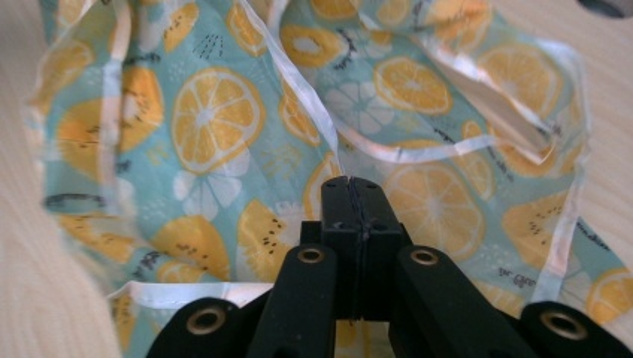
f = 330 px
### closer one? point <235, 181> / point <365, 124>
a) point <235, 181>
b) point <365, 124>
a)

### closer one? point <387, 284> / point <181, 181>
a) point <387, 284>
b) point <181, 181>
a)

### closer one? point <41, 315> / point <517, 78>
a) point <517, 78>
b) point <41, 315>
b)

